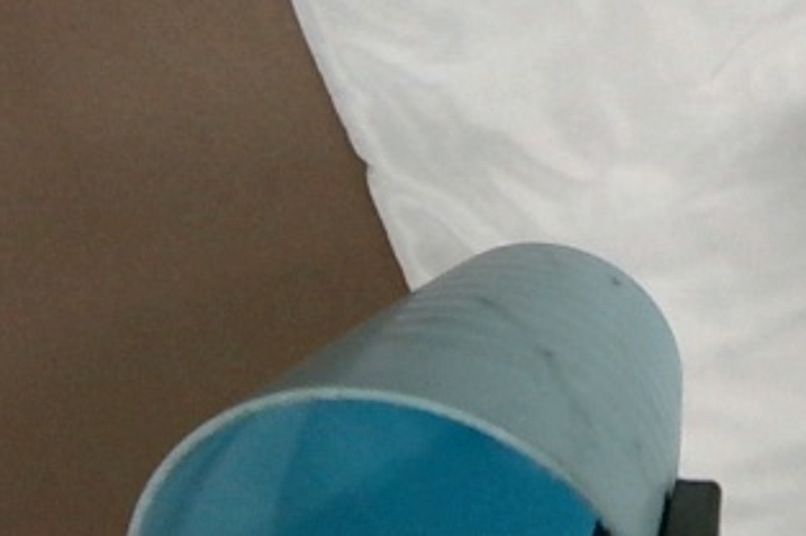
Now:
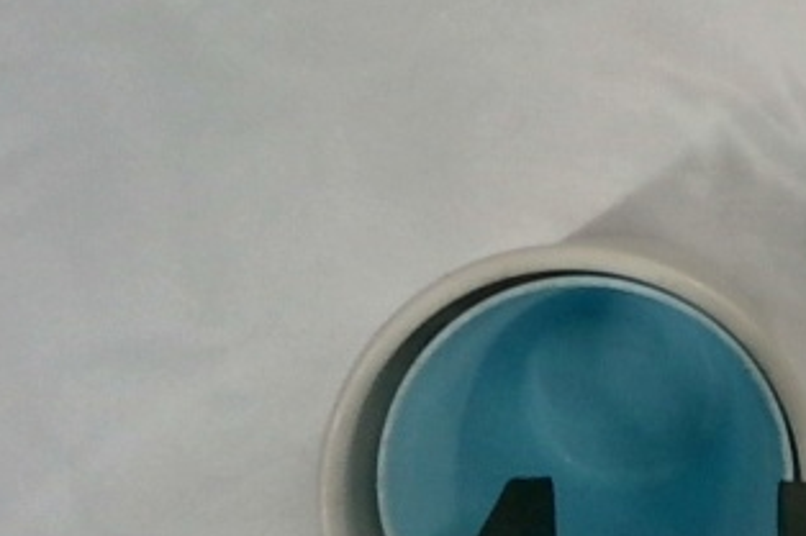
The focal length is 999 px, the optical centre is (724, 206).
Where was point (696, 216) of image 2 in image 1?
out of view
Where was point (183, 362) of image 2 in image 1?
out of view
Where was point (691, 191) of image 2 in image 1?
out of view
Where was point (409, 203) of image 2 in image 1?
out of view
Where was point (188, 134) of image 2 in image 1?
out of view
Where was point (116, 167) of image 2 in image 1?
out of view
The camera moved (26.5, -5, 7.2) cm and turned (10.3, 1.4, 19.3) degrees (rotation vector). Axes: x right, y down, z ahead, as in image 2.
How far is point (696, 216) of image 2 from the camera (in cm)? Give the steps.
In image 1: out of view, so can't triangulate
Depth ≈ 25.9 cm
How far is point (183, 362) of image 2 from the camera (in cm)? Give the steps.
In image 1: out of view, so can't triangulate
Depth ≈ 25.9 cm
